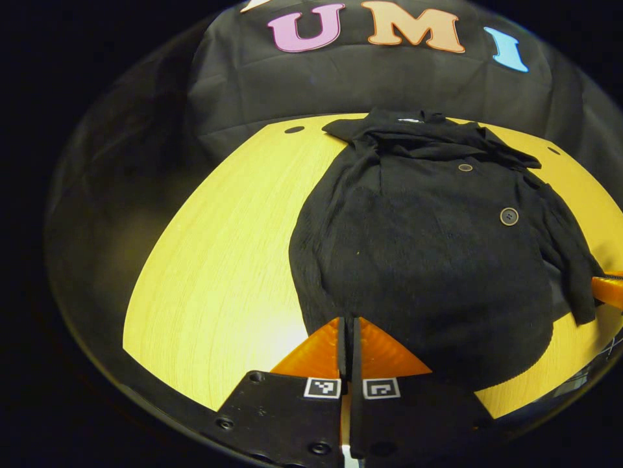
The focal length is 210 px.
In this photo, does the yellow wooden table seen at (224, 272) lie less than 110 mm from the point the shot was taken from?
no
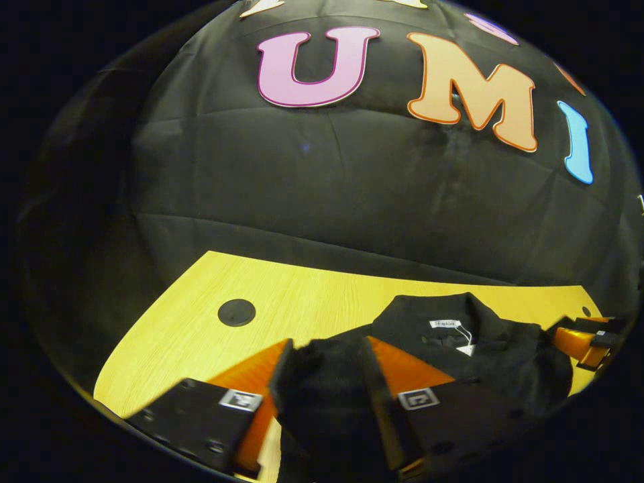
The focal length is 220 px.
In this photo, does point (193, 155) lie less than 200 mm from the point the shot was taken from?
no
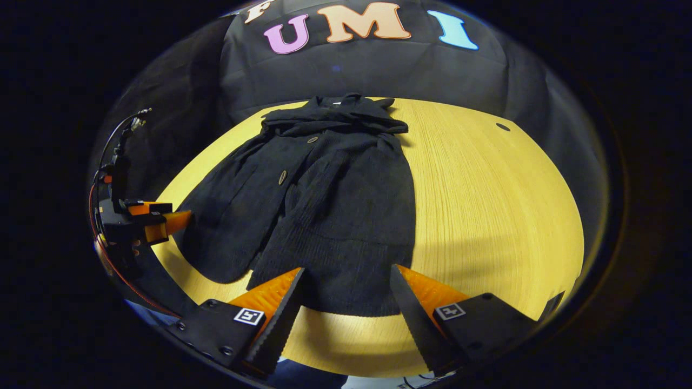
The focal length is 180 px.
In this photo, does the black knitted button-front garment seen at (324, 200) lie less than 110 mm from the point the shot was taken from?
no
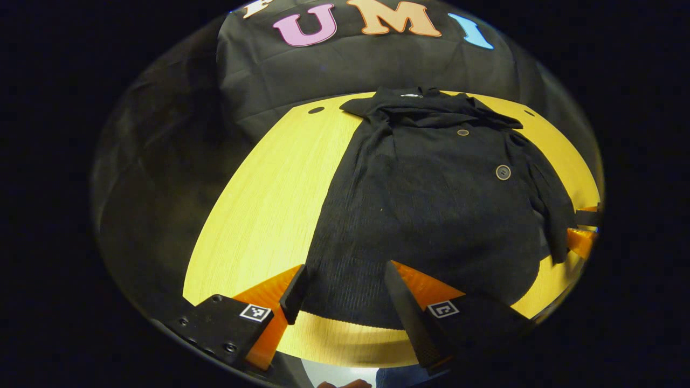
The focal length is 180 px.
In this photo, does point (326, 302) lie less than 61 mm from the point the shot was taken from?
no
